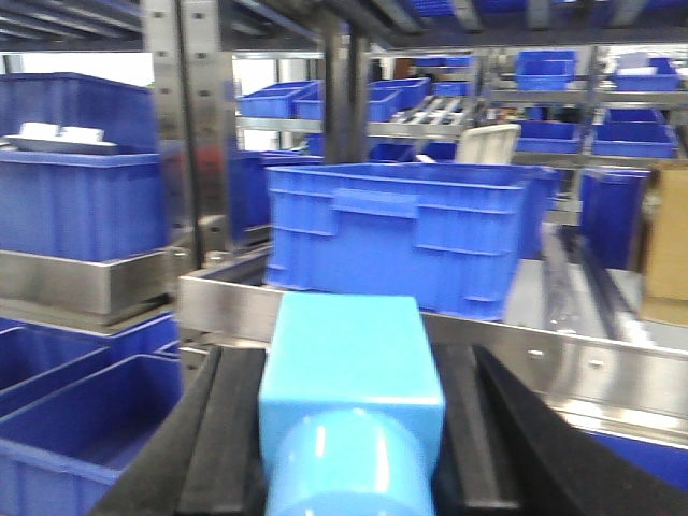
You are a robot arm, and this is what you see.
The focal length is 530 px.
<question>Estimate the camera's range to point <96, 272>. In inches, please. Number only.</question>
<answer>29.5</answer>
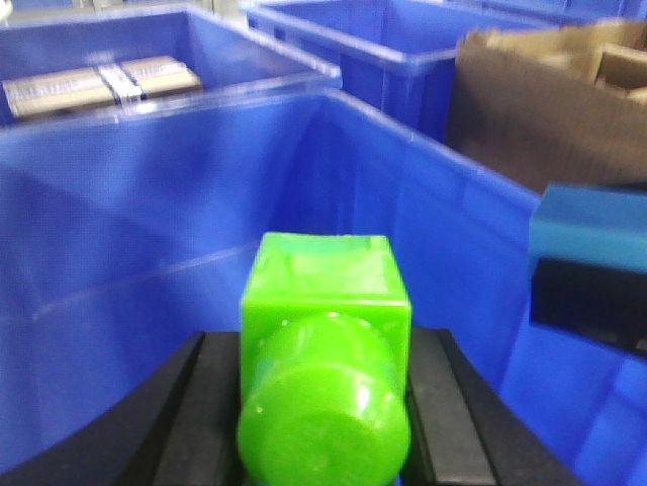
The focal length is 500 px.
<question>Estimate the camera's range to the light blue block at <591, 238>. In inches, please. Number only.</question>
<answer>6.9</answer>
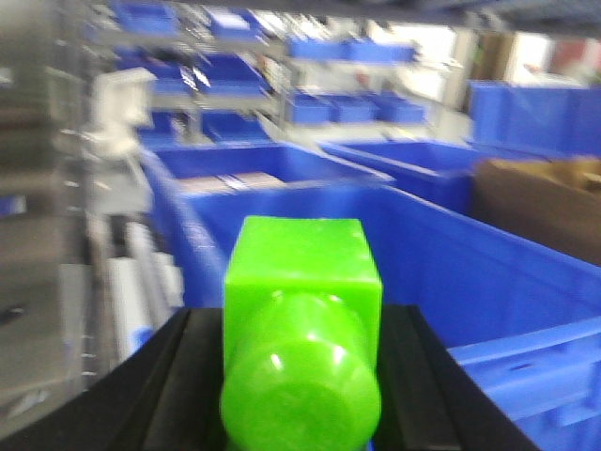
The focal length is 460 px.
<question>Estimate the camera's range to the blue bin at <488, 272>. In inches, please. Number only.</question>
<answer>19.9</answer>
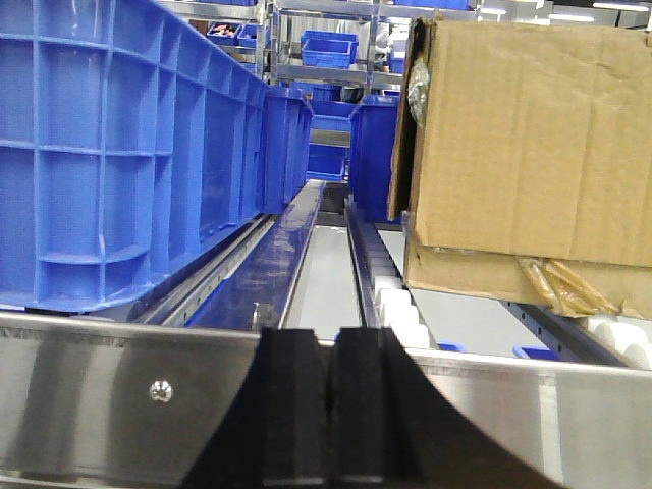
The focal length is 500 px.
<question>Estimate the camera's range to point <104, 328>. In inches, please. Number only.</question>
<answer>7.5</answer>
